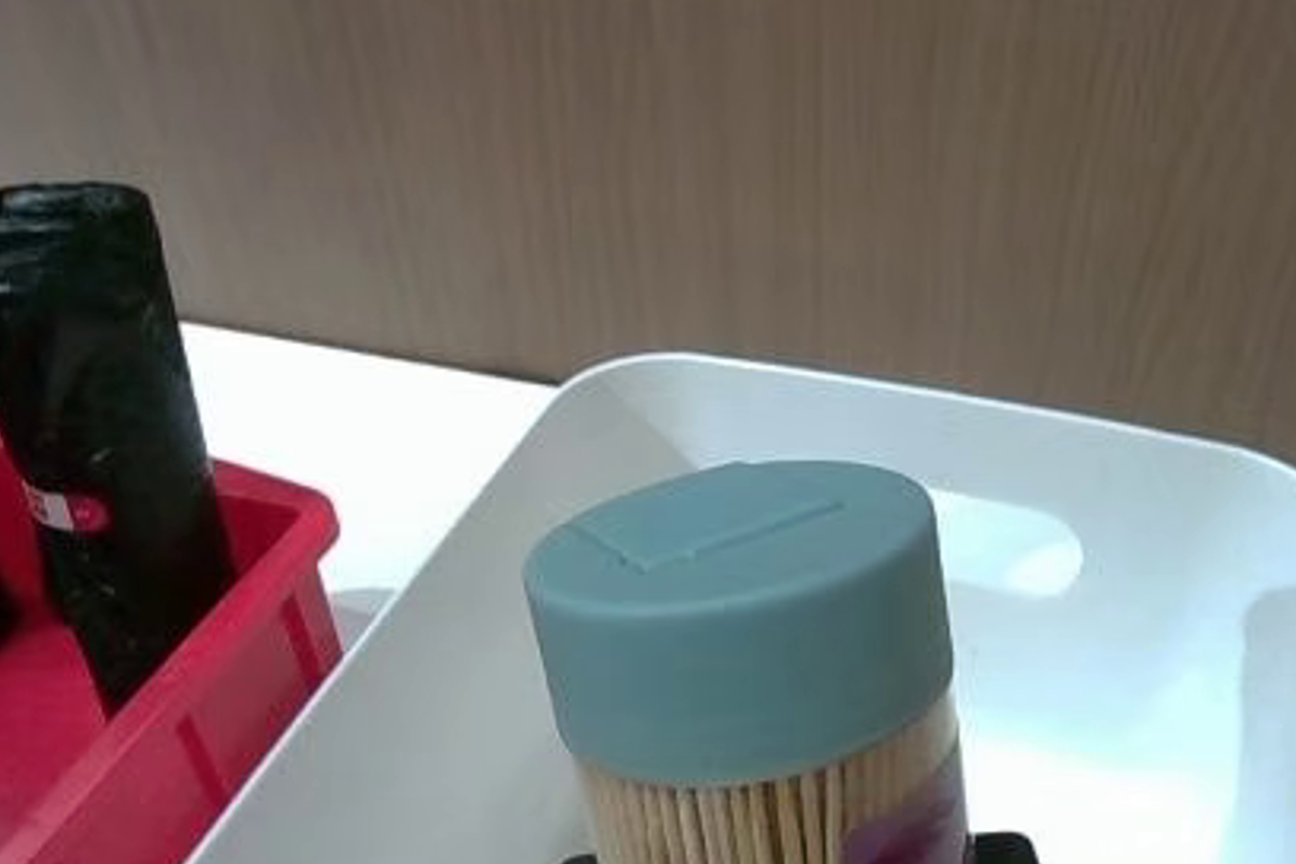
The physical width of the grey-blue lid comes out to 4.2cm.
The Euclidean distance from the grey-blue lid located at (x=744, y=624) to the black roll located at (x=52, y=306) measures 23.9cm.
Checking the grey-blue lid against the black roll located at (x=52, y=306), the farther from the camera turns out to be the black roll.
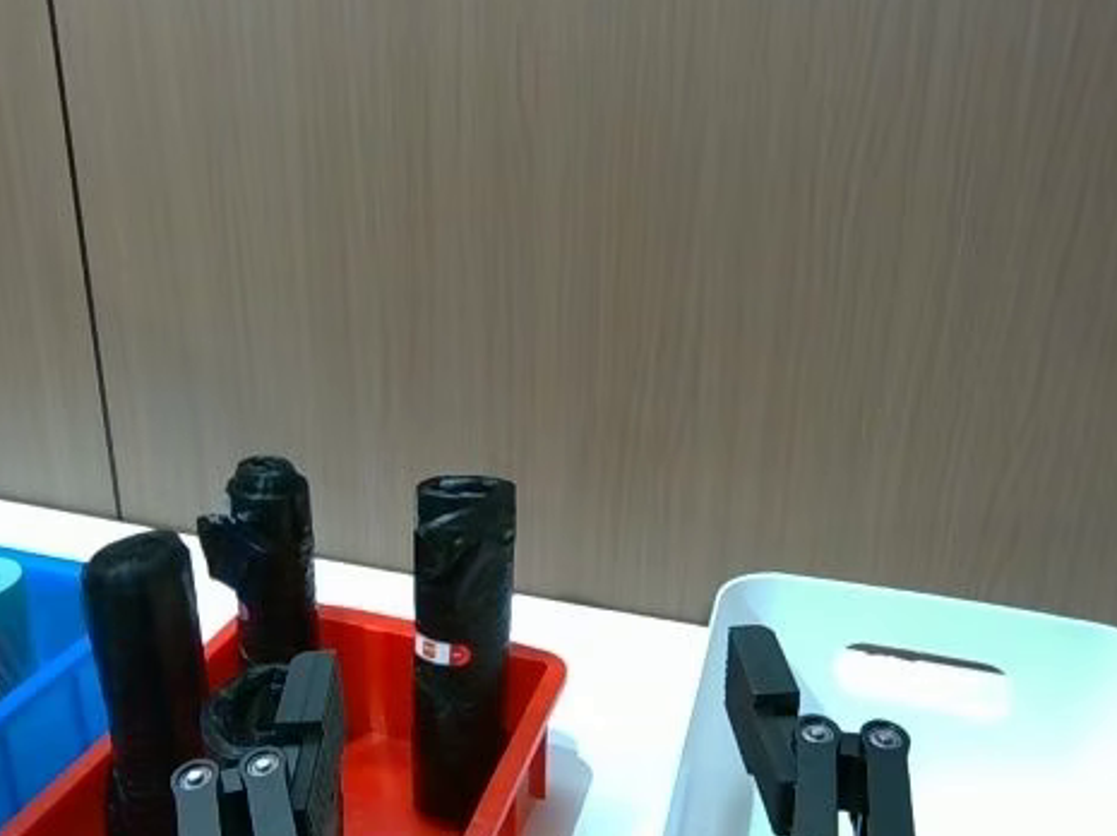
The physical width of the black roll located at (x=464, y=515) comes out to 4.1cm.
